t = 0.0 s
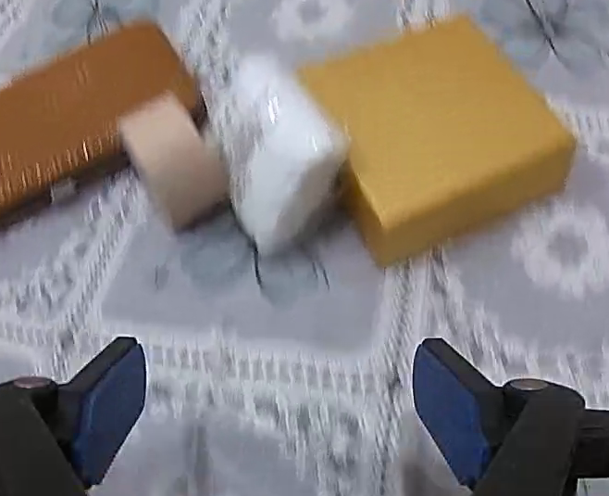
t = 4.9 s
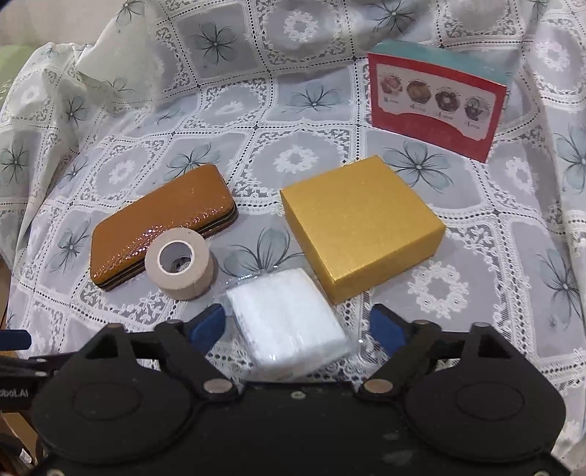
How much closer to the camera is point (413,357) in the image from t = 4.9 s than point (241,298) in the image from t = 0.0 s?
7.5 inches.

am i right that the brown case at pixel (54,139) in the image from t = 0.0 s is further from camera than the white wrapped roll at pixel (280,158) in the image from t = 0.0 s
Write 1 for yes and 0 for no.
1

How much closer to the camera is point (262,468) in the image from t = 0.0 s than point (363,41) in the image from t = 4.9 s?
2.0 inches.

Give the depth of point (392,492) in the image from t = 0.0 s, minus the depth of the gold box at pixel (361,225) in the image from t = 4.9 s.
2.0 inches.

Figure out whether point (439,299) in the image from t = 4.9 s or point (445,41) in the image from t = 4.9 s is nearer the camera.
Point (439,299) in the image from t = 4.9 s.

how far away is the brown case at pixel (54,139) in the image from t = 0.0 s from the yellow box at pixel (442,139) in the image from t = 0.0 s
6.7 inches.

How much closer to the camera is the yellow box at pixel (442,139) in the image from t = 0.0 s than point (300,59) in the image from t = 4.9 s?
2.3 inches.

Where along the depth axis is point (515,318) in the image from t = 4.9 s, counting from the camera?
5.3 inches.

